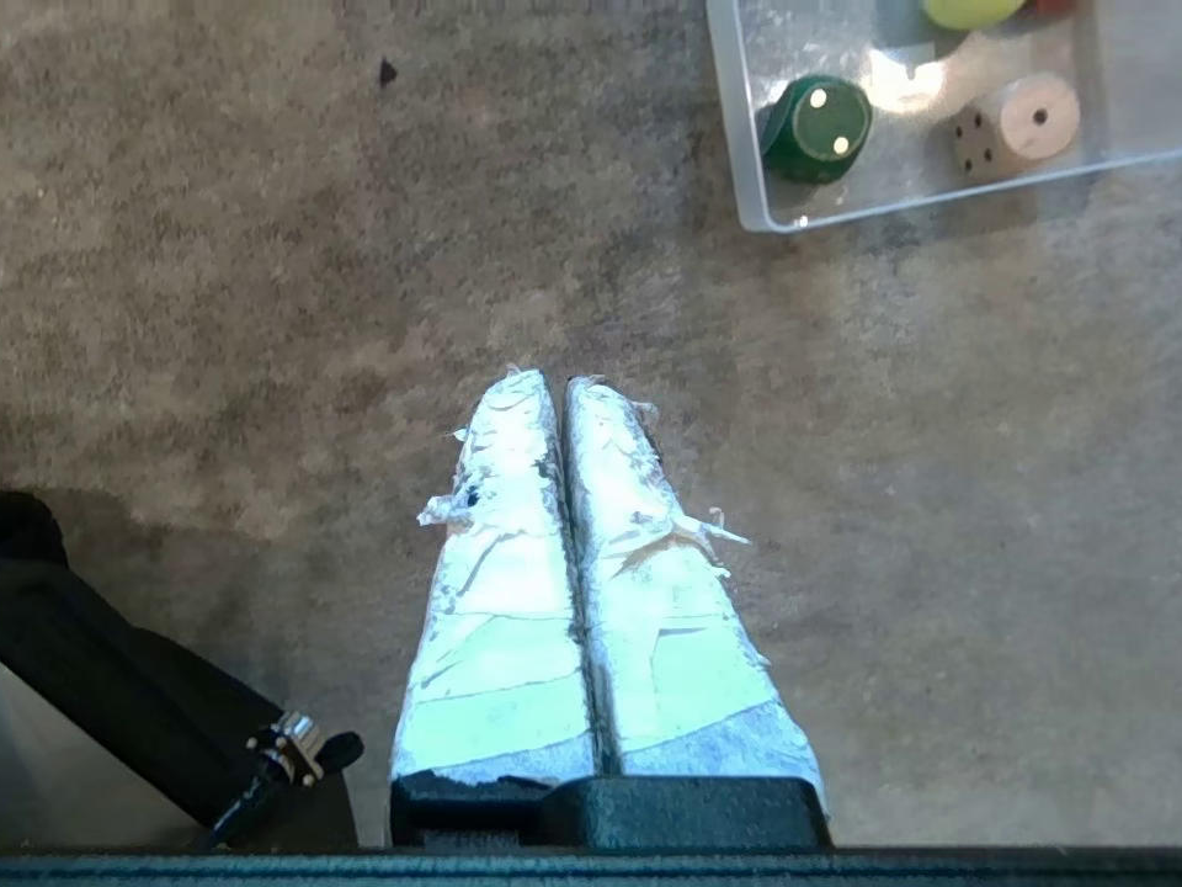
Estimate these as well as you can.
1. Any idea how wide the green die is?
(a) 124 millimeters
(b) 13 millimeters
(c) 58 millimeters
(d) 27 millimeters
c
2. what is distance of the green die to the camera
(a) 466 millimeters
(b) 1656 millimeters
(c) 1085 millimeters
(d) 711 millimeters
a
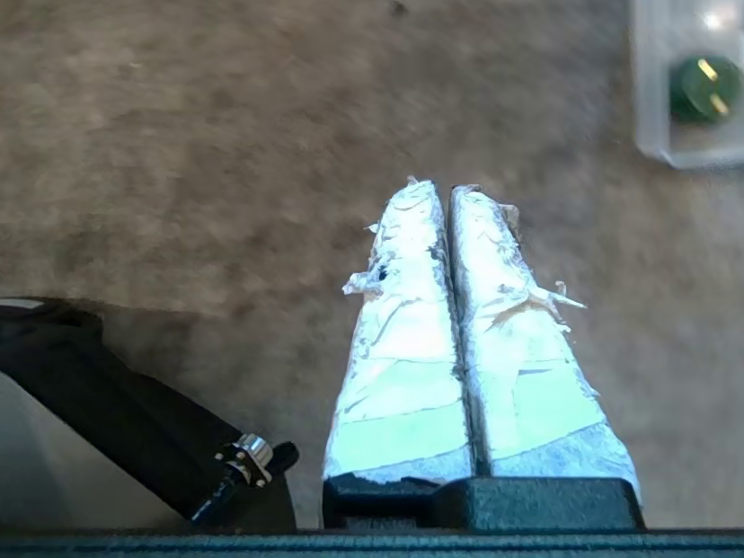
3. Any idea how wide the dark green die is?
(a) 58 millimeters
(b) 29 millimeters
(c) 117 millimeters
a
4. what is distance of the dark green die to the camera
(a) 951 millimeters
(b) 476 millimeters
b
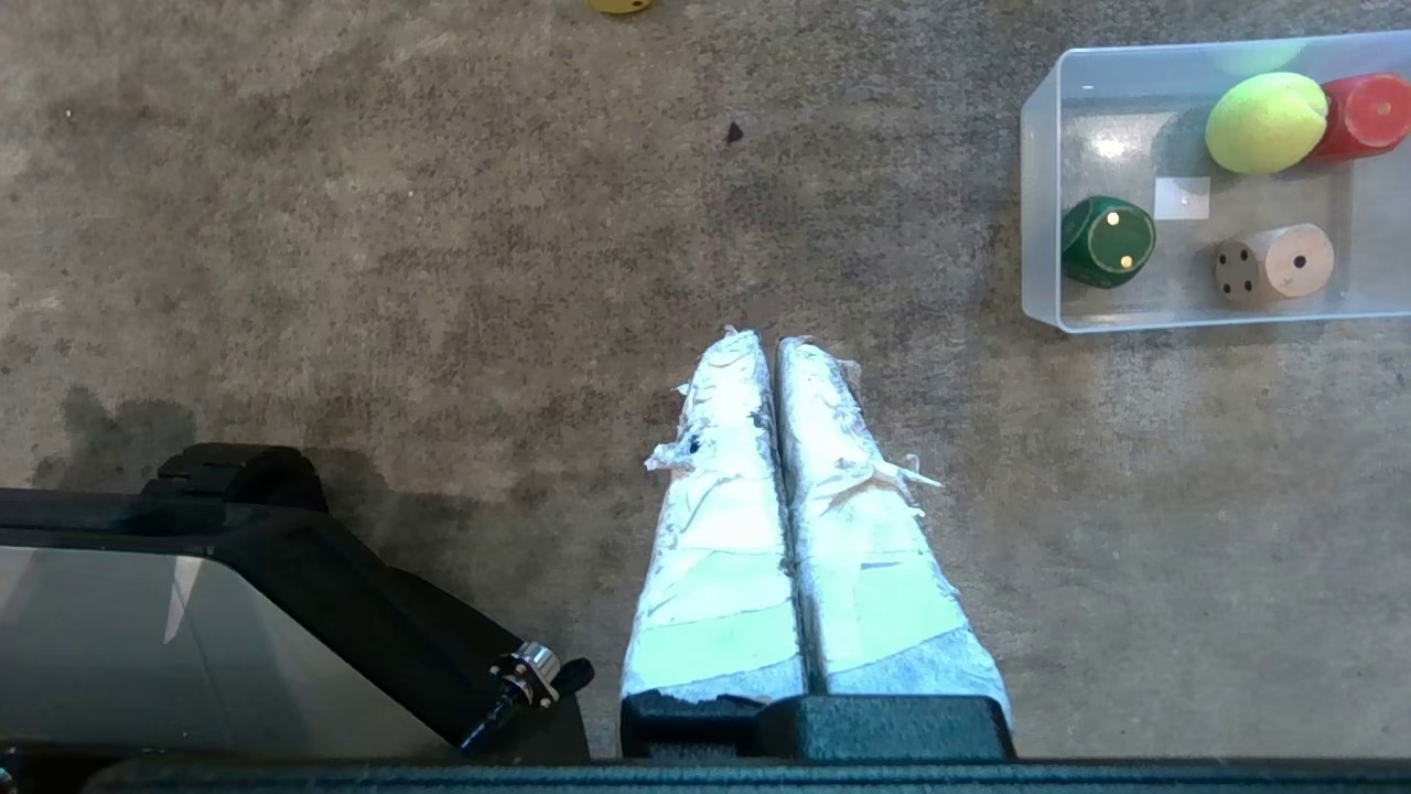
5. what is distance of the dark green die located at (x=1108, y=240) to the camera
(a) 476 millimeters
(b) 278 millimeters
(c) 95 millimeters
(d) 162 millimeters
a
